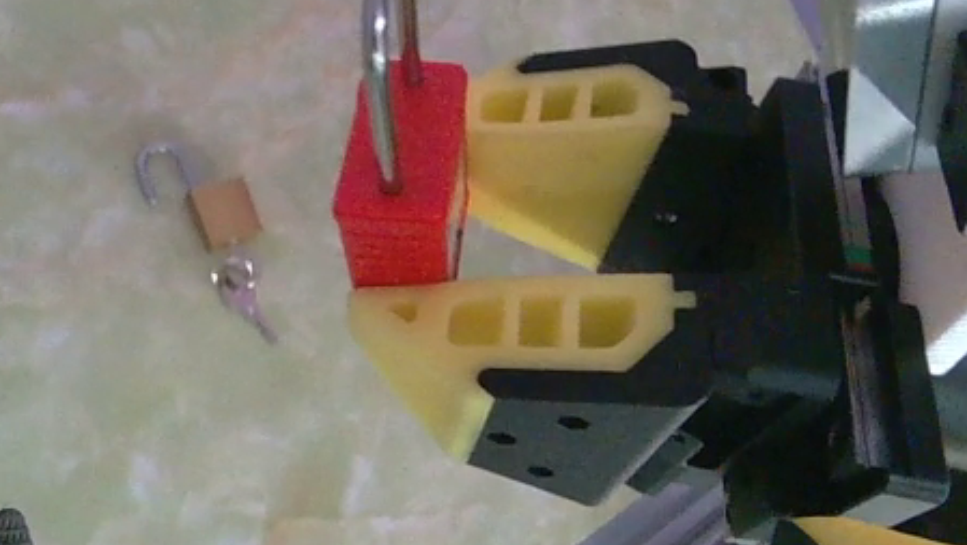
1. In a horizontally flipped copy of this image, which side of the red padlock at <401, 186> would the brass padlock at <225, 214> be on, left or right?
right
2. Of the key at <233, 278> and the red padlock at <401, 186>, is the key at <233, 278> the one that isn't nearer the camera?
yes
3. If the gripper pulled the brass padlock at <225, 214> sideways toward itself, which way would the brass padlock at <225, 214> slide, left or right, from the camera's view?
right
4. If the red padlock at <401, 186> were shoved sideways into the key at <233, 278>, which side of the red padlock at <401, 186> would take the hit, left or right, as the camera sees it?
left
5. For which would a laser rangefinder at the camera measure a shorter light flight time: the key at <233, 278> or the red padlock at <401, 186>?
the red padlock
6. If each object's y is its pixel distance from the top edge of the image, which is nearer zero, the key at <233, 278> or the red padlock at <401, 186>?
the red padlock
